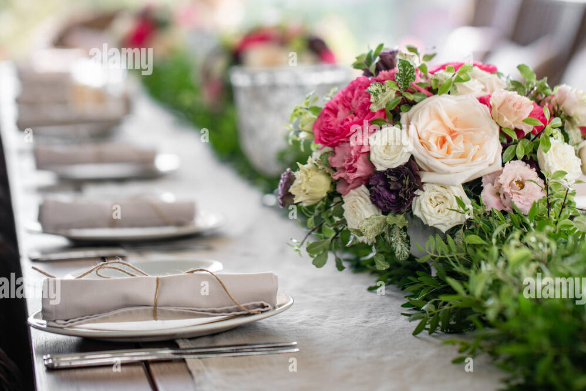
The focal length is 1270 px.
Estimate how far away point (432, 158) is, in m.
1.209
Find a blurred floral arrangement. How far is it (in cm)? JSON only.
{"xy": [259, 56], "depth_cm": 242.2}
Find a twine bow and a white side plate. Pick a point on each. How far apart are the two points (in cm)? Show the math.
Twine bow: at (140, 271), depth: about 125.7 cm
White side plate: at (160, 325), depth: about 116.9 cm
Gap across the image: about 5.4 cm
Depth gap = 125.7 - 116.9 = 8.8 cm
Distance = sqrt(gap across the image^2 + depth gap^2) = sqrt(5.4^2 + 8.8^2) = 10.3 cm
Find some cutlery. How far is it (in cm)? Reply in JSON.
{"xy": [162, 356], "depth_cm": 113.2}
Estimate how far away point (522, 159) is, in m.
1.246
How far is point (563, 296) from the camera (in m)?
1.040
